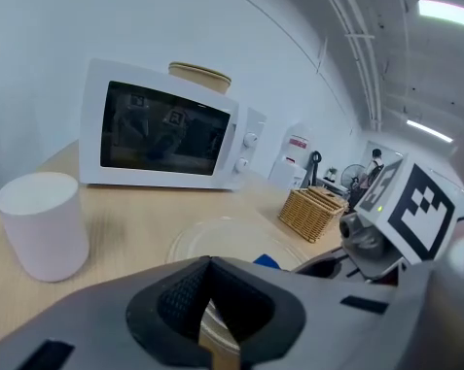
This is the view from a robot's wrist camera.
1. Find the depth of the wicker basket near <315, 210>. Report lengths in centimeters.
34.8 centimeters
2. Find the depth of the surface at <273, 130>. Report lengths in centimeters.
151.9 centimeters
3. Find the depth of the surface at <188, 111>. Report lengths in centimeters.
28.3 centimeters
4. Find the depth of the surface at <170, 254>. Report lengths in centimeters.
18.1 centimeters
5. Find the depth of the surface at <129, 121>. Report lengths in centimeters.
22.5 centimeters
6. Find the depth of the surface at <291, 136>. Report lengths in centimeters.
162.6 centimeters
